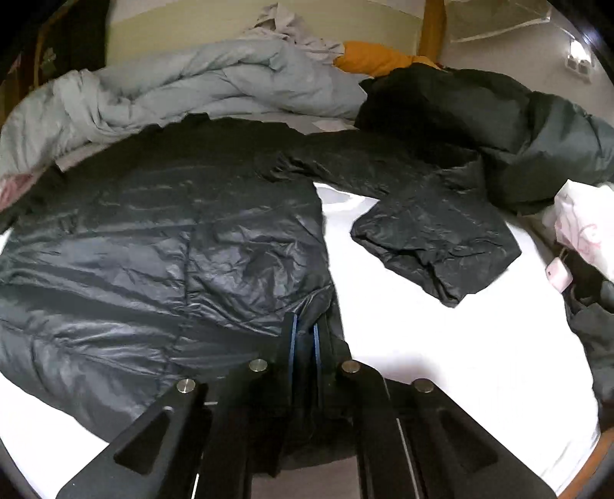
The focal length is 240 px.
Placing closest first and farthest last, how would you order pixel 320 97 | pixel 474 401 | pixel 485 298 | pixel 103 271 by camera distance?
pixel 474 401
pixel 103 271
pixel 485 298
pixel 320 97

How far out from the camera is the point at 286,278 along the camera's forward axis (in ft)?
0.49

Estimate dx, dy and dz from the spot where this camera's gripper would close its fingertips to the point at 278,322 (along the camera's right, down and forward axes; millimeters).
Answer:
(-17, 0, 2)

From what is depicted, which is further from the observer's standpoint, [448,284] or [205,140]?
[205,140]

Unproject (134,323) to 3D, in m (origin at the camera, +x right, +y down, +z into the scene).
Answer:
(-0.102, 0.039, 0.111)

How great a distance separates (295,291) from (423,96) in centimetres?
30.7

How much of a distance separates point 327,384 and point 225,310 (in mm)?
81

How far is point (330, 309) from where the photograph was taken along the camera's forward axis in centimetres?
14.5

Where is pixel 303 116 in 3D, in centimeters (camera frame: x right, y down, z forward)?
(-0.7, -38.4, 56.0)

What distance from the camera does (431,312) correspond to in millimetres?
149

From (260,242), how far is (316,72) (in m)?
0.60

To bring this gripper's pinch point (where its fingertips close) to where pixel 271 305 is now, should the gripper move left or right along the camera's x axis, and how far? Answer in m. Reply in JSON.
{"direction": "left", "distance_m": 0.022}

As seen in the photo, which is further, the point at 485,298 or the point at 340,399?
the point at 485,298

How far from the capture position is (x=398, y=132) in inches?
13.58

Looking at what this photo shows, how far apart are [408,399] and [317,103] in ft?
2.19

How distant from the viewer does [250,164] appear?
0.28m

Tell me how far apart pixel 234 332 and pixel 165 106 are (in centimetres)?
65.2

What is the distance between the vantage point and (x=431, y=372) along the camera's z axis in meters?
0.12

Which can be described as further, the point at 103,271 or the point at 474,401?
the point at 103,271

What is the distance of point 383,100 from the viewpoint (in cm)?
34.1

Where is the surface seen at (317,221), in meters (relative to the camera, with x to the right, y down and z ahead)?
(0.010, -0.031, 0.193)

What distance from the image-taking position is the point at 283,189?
228 millimetres

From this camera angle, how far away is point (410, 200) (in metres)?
0.21

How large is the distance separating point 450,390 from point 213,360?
14.1cm

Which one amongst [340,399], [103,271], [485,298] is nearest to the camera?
[340,399]

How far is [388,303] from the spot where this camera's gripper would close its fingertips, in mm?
61

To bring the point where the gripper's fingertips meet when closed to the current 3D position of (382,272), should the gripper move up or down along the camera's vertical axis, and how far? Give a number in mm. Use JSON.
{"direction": "up", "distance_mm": 26}
